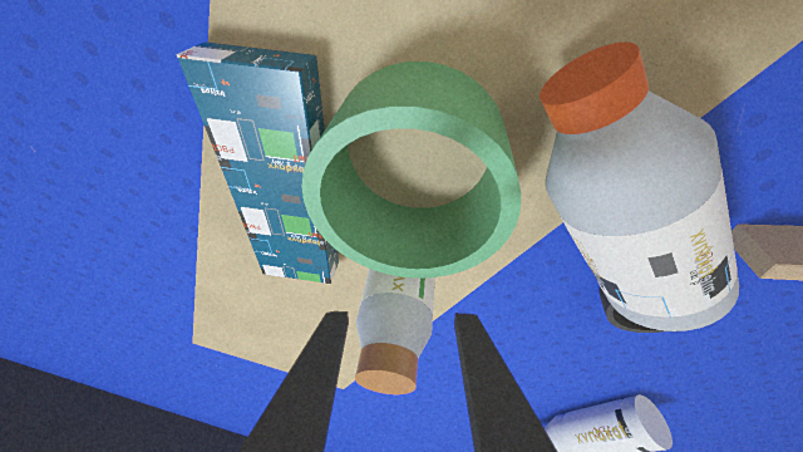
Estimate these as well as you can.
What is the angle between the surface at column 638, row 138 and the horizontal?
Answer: Approx. 34 degrees
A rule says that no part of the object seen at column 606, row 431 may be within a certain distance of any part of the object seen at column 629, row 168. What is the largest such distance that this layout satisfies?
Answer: Approx. 23.2 centimetres
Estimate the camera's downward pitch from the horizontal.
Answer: Approx. 46 degrees
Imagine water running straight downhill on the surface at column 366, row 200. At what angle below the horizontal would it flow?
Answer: Approx. 90 degrees
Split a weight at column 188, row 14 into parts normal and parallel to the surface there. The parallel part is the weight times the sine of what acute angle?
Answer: Approx. 0 degrees
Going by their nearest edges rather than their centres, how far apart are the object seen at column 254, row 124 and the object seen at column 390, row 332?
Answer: Approx. 2.9 centimetres
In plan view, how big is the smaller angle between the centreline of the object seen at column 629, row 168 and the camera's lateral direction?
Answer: Approx. 52 degrees
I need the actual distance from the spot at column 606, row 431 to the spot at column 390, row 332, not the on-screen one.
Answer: Approx. 33.7 centimetres
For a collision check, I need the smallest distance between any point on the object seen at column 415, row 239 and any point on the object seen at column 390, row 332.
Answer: Approx. 0.5 centimetres
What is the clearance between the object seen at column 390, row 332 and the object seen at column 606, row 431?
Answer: Approx. 29.1 centimetres
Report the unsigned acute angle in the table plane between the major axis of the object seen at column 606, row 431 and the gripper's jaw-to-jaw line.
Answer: Approx. 62 degrees
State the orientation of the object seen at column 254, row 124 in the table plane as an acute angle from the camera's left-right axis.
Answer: Approx. 86 degrees
